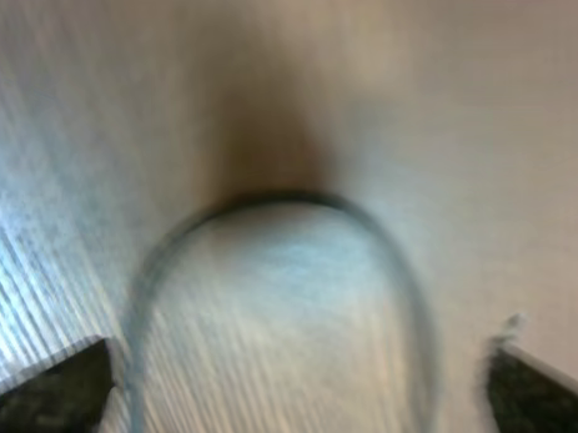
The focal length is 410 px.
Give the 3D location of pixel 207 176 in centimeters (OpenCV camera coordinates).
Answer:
(-2.6, -1.3, 13.4)

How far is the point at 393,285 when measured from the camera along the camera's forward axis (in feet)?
0.532

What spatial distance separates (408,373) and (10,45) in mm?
186

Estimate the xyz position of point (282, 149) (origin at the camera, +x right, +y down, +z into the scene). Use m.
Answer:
(-0.002, -0.023, 0.136)

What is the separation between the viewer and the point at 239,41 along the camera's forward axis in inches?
4.88

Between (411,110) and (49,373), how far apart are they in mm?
129

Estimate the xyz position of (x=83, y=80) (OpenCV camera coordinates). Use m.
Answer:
(-0.059, -0.039, 0.119)

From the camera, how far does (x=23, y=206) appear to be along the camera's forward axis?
4.90 inches

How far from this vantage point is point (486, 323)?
17.9cm

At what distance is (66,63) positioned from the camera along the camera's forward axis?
0.117m

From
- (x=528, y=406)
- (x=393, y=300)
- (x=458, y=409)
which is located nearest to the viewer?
(x=528, y=406)

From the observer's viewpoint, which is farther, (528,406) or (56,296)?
(56,296)

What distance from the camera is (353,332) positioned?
165mm

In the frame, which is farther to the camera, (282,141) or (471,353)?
(471,353)

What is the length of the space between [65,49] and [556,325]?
9.00 inches

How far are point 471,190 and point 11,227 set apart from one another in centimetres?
16.0

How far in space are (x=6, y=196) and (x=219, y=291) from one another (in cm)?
7.2

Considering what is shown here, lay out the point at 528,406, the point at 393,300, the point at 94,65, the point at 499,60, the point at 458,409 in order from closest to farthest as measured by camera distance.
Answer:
1. the point at 528,406
2. the point at 94,65
3. the point at 499,60
4. the point at 393,300
5. the point at 458,409

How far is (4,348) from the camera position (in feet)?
0.447

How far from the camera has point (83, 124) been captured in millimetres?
122

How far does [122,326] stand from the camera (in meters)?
0.143

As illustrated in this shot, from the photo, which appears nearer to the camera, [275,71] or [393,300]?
[275,71]

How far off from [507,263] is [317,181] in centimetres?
9.6
